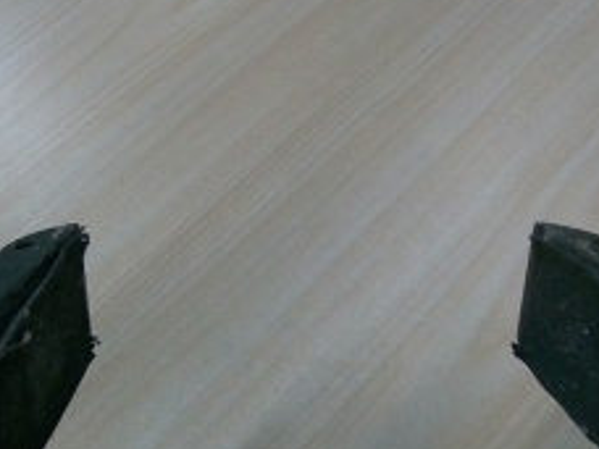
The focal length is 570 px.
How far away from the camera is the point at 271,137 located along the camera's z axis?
18.7 centimetres

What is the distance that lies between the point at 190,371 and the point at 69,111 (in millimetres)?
119

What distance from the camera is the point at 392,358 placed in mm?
141

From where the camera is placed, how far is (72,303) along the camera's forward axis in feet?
0.296

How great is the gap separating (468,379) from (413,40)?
120mm

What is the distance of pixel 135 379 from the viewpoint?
0.485ft

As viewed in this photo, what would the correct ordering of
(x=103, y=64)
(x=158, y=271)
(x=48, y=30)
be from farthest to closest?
(x=48, y=30)
(x=103, y=64)
(x=158, y=271)

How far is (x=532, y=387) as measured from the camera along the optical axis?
0.133 m

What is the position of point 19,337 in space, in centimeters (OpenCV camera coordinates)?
(-3.6, 1.5, 7.2)

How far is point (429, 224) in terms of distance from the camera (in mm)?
160

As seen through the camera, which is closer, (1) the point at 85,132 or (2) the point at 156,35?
(1) the point at 85,132

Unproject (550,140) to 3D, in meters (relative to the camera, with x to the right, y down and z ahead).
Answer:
(0.072, -0.024, 0.169)

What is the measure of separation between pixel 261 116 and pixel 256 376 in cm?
9.0

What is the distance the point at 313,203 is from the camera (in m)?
0.170

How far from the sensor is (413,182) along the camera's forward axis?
0.169 metres

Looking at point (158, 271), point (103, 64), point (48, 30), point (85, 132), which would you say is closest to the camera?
point (158, 271)

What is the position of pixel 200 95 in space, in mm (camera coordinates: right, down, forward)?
(-36, -47, 203)

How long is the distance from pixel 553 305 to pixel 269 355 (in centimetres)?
7.6

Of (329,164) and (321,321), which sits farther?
(329,164)

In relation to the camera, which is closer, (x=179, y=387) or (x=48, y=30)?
(x=179, y=387)

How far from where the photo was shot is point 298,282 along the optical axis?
156mm

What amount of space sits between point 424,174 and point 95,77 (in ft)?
0.442

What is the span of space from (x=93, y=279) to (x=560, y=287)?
12.8cm
